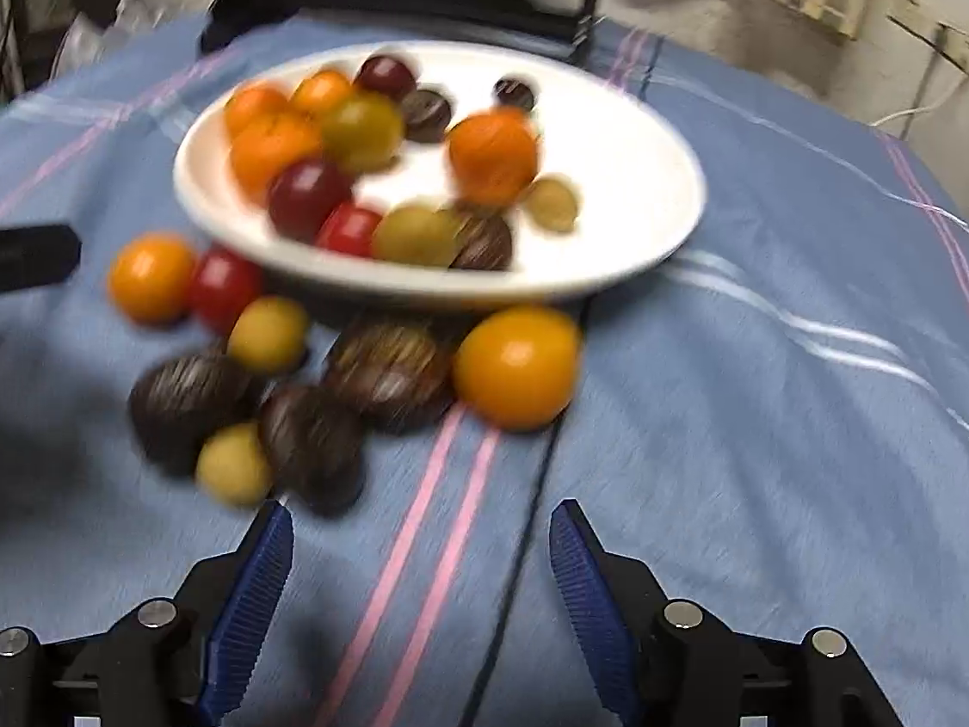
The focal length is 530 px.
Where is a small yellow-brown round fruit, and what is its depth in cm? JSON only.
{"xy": [269, 331], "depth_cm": 16.7}
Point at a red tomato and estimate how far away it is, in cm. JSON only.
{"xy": [226, 281], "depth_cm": 17.6}
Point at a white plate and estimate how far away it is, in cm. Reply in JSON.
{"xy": [642, 184], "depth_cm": 24.1}
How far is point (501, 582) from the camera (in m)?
0.137
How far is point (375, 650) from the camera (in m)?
0.124
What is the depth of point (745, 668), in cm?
6.0
